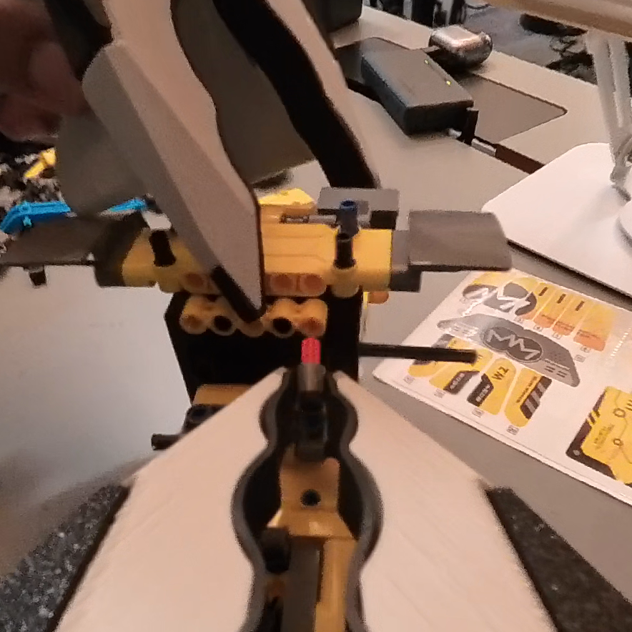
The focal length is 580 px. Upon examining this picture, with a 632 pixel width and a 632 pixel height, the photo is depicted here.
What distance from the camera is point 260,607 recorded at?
69 mm

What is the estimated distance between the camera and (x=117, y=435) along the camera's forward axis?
268mm

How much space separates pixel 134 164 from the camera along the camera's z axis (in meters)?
0.146

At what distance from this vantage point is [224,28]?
0.208 meters

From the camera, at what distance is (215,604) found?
6.9 centimetres

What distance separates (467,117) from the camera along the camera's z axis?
50.1 cm

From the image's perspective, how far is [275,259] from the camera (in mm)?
156
